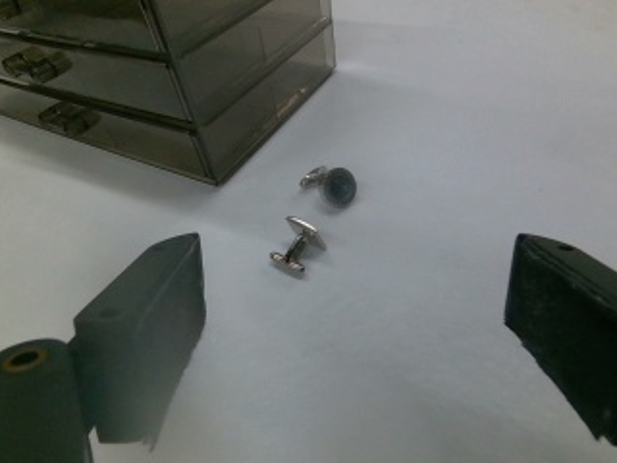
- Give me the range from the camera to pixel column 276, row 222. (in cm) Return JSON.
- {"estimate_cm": 19.8}
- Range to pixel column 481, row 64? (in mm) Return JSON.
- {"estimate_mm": 265}
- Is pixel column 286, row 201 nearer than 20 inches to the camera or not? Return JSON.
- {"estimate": true}
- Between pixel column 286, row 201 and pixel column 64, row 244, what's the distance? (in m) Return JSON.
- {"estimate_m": 0.112}
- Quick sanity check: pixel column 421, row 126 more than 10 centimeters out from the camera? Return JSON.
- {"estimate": true}
